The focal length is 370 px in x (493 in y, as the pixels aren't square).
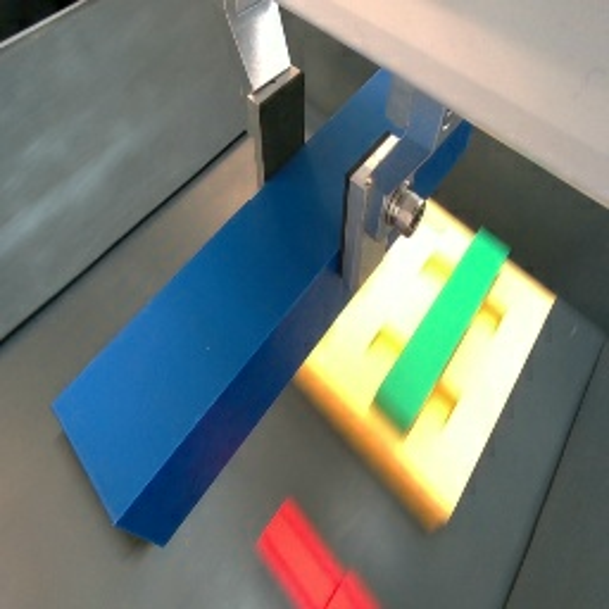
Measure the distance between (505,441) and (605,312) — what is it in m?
0.18

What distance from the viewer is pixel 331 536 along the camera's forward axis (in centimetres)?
36.1

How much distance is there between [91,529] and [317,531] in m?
0.22

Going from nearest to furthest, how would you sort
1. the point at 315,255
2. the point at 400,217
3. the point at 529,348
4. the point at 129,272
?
the point at 400,217
the point at 315,255
the point at 529,348
the point at 129,272

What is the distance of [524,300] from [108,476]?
0.43 m

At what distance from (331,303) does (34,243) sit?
451mm

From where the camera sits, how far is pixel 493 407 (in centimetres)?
35.9

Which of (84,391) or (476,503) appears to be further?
(476,503)

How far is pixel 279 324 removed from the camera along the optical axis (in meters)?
0.13

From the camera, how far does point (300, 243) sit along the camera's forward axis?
0.14m

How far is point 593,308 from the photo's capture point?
44.8 centimetres

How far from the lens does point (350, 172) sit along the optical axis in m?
0.12

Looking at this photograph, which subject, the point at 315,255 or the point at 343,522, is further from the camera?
the point at 343,522

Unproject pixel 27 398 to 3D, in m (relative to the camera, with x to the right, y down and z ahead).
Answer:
(-0.304, 0.080, 0.414)

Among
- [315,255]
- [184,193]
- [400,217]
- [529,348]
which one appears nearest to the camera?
[400,217]

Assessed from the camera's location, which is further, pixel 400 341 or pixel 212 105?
pixel 212 105

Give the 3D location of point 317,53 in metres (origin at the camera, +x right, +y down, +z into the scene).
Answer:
(0.030, -0.284, 0.556)

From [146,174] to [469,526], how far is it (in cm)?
51.1

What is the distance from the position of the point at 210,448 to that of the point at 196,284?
45 mm

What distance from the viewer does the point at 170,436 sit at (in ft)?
0.37

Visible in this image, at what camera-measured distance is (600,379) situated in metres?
0.42

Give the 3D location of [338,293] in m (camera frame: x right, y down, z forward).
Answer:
(0.018, -0.003, 0.158)

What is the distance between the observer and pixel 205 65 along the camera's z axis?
1.822 ft
